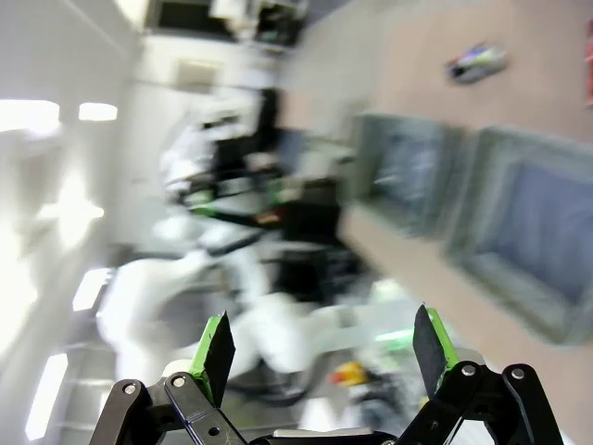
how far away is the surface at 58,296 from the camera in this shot Estimated at 282.7 centimetres.
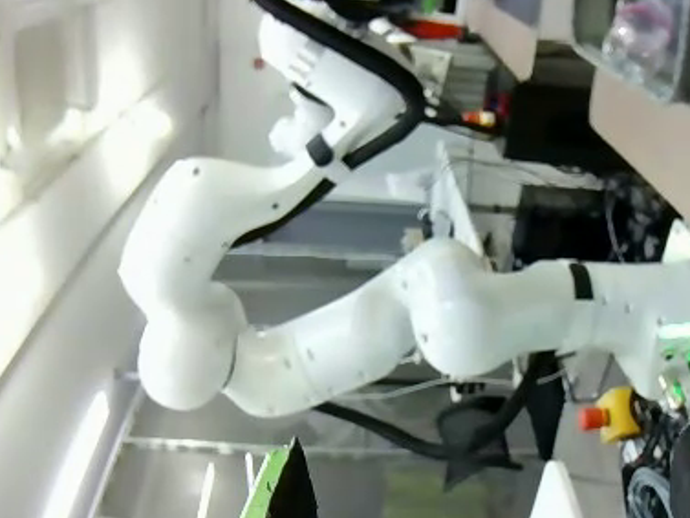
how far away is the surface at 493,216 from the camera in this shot Estimated at 303.8 centimetres.
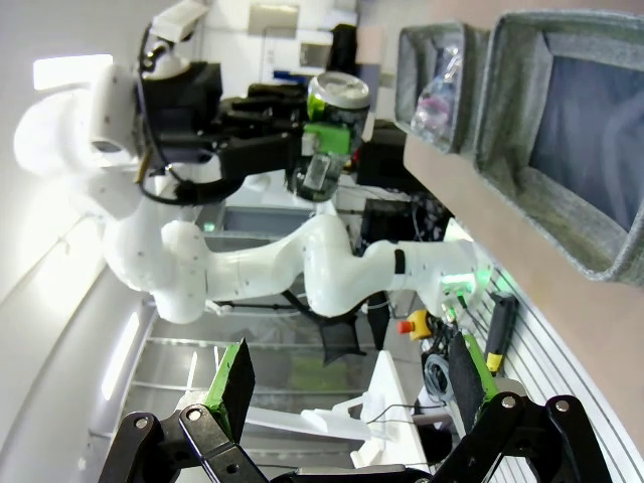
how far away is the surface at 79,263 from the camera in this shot Estimated at 227.0 centimetres.
